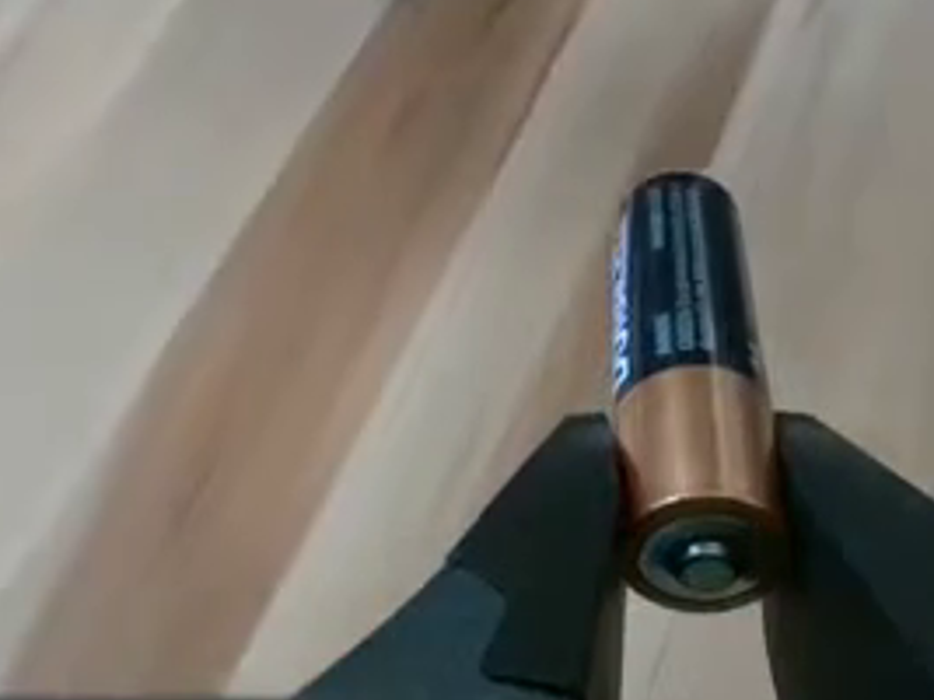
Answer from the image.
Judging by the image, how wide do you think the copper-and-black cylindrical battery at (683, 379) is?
1.3cm, roughly.
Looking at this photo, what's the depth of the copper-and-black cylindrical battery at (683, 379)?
Estimated at 9.8cm.
